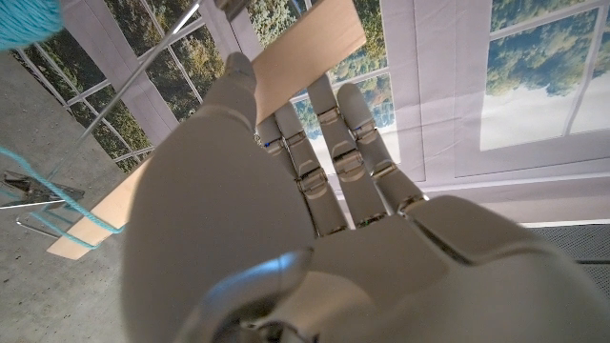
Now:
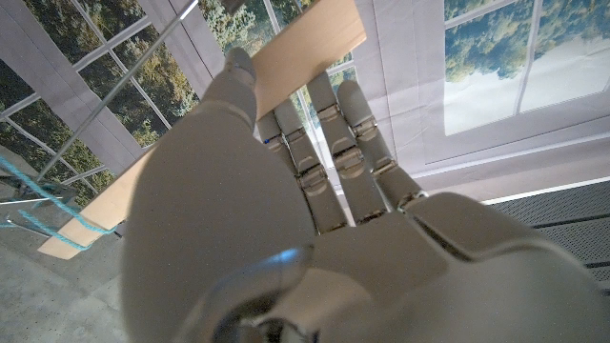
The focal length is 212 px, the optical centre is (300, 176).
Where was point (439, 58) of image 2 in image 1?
[481, 70]
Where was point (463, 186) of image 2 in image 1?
[495, 205]
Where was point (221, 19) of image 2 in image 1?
[266, 22]
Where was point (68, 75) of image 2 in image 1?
[133, 66]
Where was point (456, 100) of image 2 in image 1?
[495, 115]
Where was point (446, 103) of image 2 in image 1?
[484, 117]
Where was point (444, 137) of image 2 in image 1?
[479, 152]
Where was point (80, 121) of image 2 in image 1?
[138, 106]
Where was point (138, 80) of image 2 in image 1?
[188, 74]
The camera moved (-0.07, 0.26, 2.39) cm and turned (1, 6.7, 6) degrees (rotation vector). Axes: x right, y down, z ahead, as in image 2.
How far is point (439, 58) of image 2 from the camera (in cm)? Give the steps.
In image 1: (481, 70)
Lens distortion: small, but non-square pixels can throw off triangulation
Depth by eye ≈ 38.3 cm
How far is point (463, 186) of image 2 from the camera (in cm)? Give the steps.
In image 1: (495, 205)
Lens distortion: small
Without the rotation = (495, 205) rotated by (-1, -6.7, -6) degrees = (456, 188)
Parallax in x = 456 − 463 = -7 px, too small to triangulate
Depth by eye ≈ 52.8 cm
